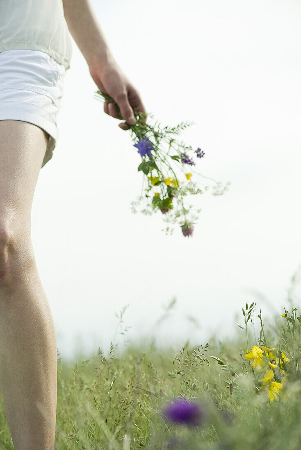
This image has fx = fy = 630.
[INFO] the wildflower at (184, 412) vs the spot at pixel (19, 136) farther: spot at pixel (19, 136)
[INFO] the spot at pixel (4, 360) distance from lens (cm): 83.8
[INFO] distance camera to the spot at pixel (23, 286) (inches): 33.4
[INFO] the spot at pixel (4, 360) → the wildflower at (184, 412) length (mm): 260
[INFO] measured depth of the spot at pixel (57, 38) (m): 1.026
